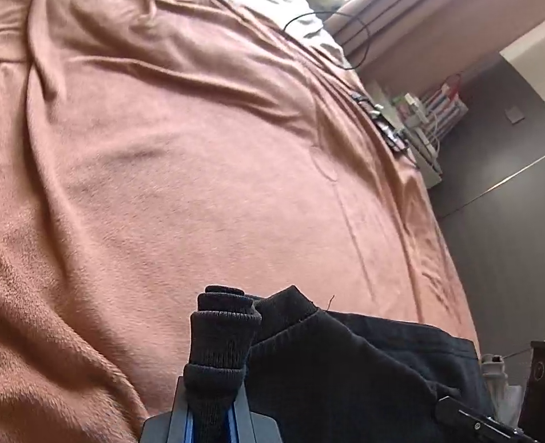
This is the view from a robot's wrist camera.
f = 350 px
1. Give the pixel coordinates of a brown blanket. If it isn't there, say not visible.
x=4, y=184
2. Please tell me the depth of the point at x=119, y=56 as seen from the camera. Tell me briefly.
280 mm, roughly.
